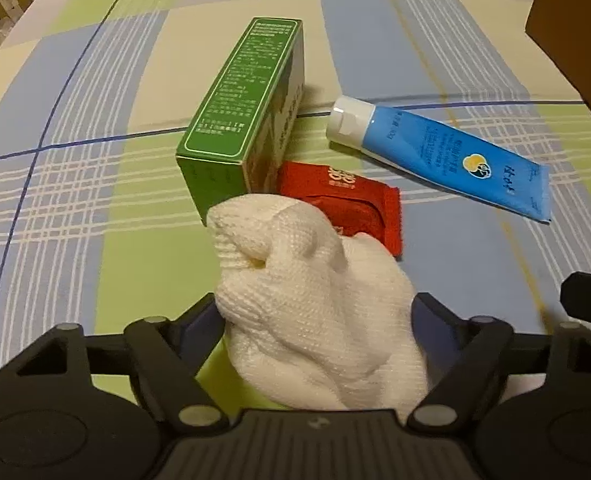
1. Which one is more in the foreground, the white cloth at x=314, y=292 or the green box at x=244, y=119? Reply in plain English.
The white cloth, I think.
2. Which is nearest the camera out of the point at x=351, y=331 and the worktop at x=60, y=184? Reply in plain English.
I'd say the point at x=351, y=331.
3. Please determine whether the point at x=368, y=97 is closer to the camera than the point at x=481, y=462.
Nope.
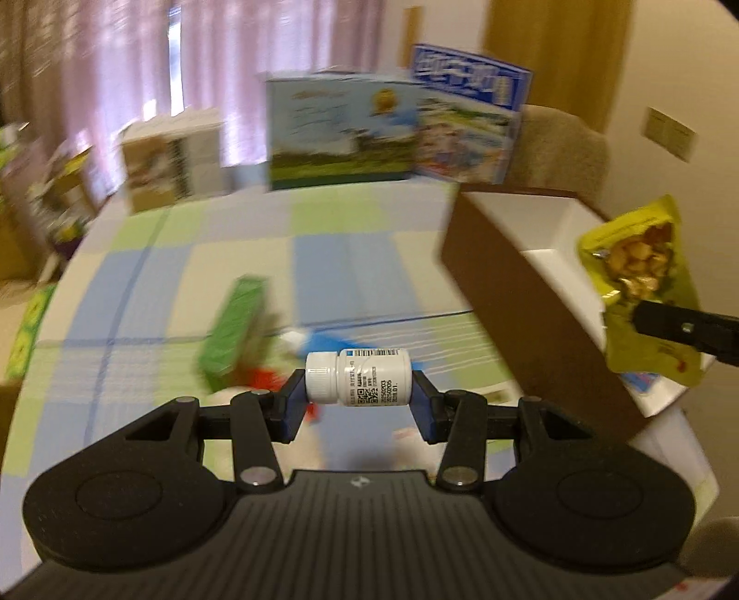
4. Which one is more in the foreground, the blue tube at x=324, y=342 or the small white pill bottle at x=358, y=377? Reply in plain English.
The small white pill bottle, I think.
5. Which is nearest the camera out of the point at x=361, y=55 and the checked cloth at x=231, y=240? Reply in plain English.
I'd say the checked cloth at x=231, y=240.
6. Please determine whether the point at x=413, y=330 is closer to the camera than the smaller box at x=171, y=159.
Yep.
